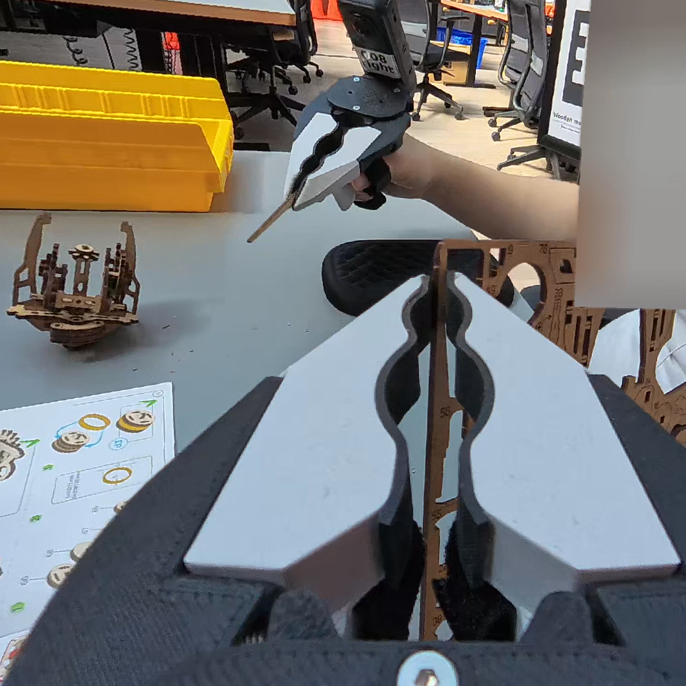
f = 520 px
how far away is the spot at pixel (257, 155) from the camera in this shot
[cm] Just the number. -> 79.0
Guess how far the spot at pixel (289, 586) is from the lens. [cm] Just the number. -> 6.7
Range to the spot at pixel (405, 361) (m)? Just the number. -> 0.101
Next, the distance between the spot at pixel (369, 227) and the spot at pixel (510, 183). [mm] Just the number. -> 173
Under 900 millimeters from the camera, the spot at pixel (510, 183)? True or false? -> True.
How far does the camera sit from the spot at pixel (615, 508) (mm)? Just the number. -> 66
